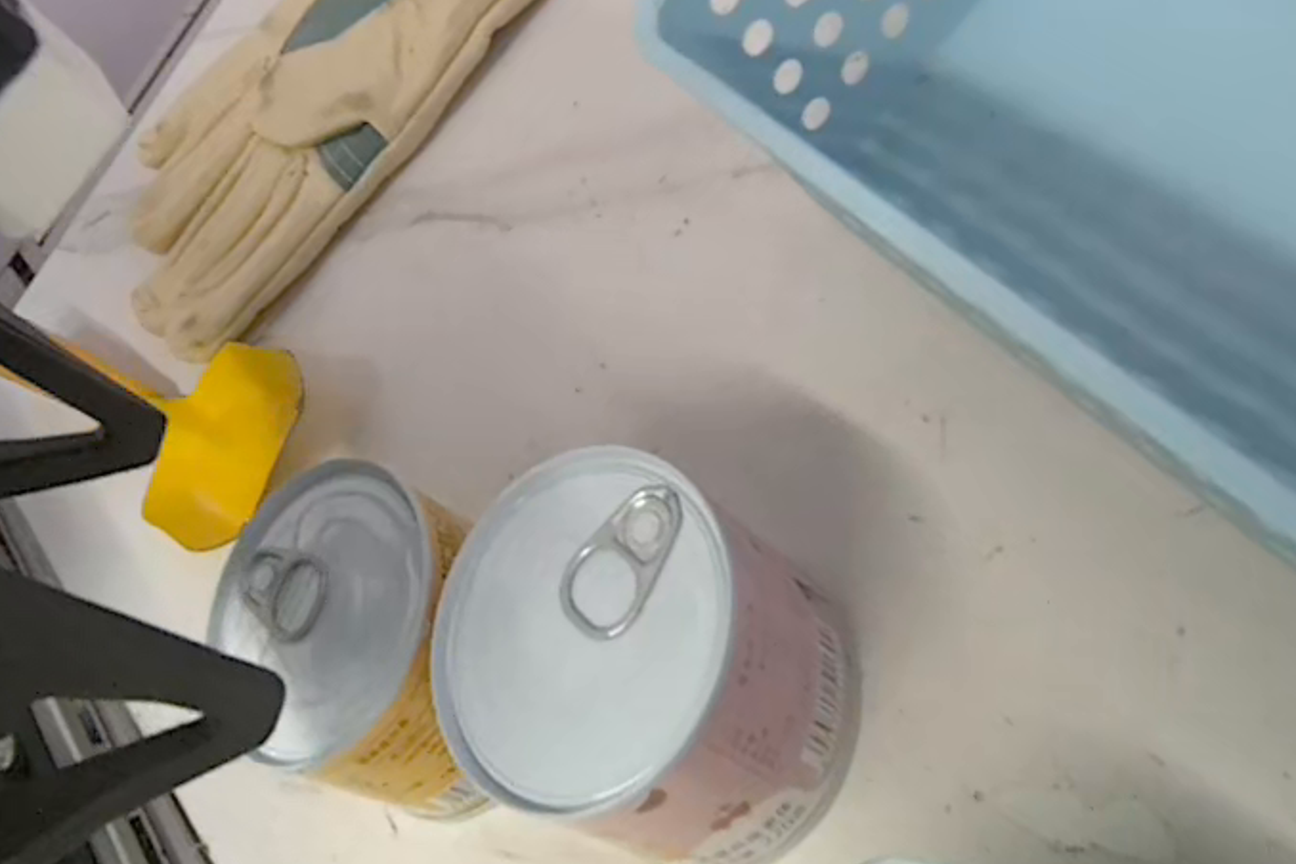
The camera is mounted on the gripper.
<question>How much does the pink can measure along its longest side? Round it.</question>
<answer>9 cm</answer>
